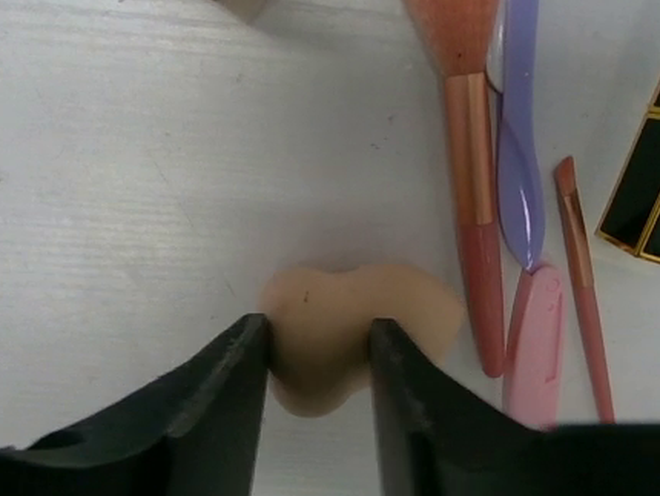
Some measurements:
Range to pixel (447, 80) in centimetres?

15.4 centimeters from the camera.

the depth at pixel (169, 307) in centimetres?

Close to 17.2 centimeters.

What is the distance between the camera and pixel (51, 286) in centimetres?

Depth: 16.8 centimeters.

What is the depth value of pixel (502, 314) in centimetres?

Around 17.7 centimeters.

